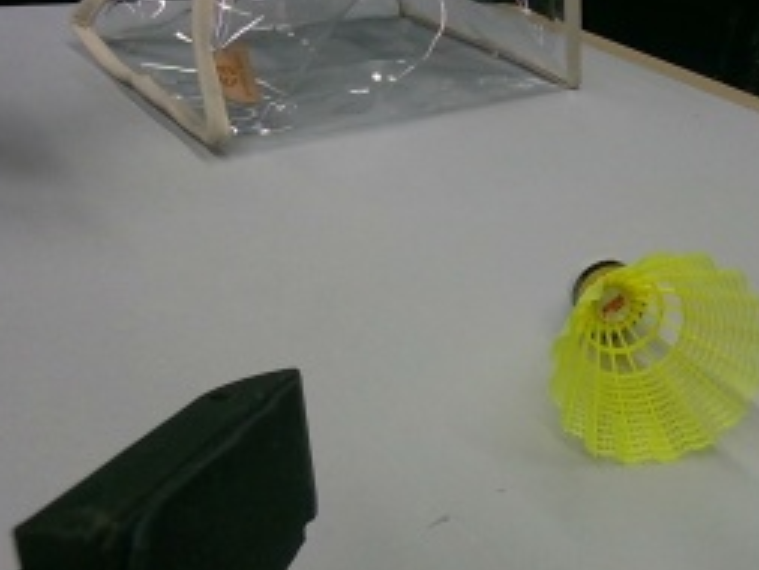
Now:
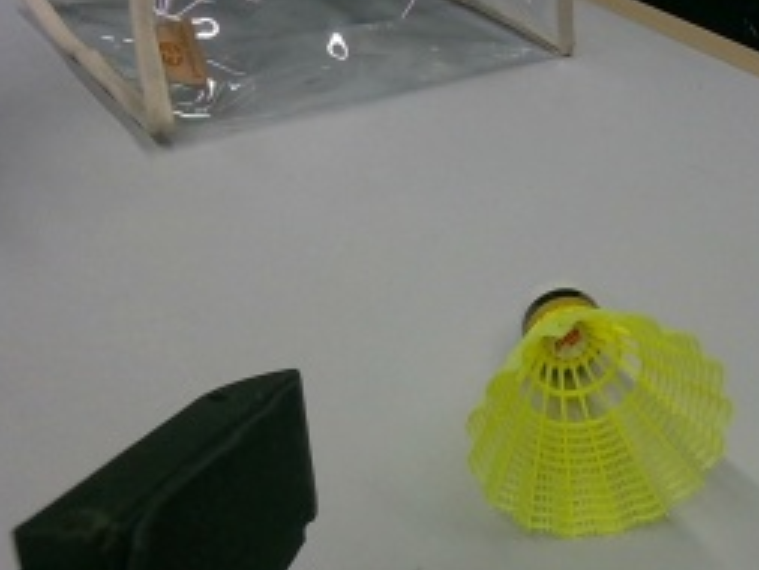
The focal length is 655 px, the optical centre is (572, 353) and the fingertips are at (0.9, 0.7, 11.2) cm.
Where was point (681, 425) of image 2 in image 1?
[723, 365]
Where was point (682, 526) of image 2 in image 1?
[726, 454]
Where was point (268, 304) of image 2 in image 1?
[333, 284]
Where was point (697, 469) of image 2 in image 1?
[740, 401]
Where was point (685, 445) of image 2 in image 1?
[728, 382]
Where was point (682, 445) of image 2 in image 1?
[725, 383]
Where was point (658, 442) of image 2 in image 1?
[702, 384]
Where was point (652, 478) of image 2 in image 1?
[699, 414]
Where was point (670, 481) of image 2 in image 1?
[716, 414]
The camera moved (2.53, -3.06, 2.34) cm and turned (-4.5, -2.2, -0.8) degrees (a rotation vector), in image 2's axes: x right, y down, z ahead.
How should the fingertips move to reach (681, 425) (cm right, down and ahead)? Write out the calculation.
Match in image 1: (723, 365)
Lens distortion: small
Without the rotation = (723, 365) rotated by (4.5, 2.2, 0.8) degrees = (750, 316)
Parallax in y = 316 - 425 = -109 px
Pixels from centre = 316 - 353 = -37 px
Depth = (focal length · move down - pixels from centre · move ahead) / parallax = (655 · (-3.06) - (-37) · 2.34) / (-109) = (-2004.3 - (-86.58)) / (-109) = -1917.72 / (-109) = 17.6 cm
Right of the camera = (x - centre x) · depth / focal length = (681 - 572) · 17.6 / 655 = 2.9 cm
Down from the camera = (y - centre y) · depth / focal length = (425 - 353) · 17.6 / 655 = 1.9 cm
Offset = (right, down, depth) - fingertips = (2.9, 1.9, 17.6) - (0.9, 0.7, 11.2) = (2.0, 1.2, 6.4) cm
Between the fingers? no
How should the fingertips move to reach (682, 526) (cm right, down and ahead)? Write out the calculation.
Match in image 1: (726, 454)
Lens distortion: small
Without the rotation = (726, 454) rotated by (4.5, 2.2, 0.8) degrees = (750, 405)
Parallax in y = 405 - 526 = -121 px
Pixels from centre = 405 - 353 = 52 px
Depth = (focal length · move down - pixels from centre · move ahead) / parallax = (655 · (-3.06) - 52 · 2.34) / (-121) = (-2004.3 - 121.68) / (-121) = -2125.98 / (-121) = 17.6 cm
Right of the camera = (x - centre x) · depth / focal length = (682 - 572) · 17.6 / 655 = 3.0 cm
Down from the camera = (y - centre y) · depth / focal length = (526 - 353) · 17.6 / 655 = 4.6 cm
Offset = (right, down, depth) - fingertips = (3.0, 4.6, 17.6) - (0.9, 0.7, 11.2) = (2.1, 3.9, 6.4) cm
Between the fingers? no
